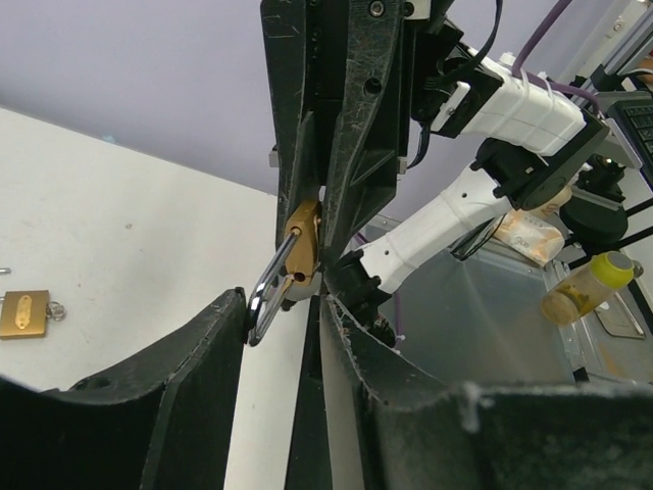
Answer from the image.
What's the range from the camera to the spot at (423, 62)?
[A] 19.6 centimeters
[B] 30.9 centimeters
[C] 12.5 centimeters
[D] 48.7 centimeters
B
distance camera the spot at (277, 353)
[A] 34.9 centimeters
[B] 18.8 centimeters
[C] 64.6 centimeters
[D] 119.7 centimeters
C
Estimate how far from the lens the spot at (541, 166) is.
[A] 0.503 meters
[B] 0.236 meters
A
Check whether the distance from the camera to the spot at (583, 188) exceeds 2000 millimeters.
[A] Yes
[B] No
B
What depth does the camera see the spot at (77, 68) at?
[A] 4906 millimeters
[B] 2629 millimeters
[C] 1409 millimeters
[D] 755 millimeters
D
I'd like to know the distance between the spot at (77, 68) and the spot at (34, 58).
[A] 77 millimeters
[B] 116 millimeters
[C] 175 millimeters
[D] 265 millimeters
A
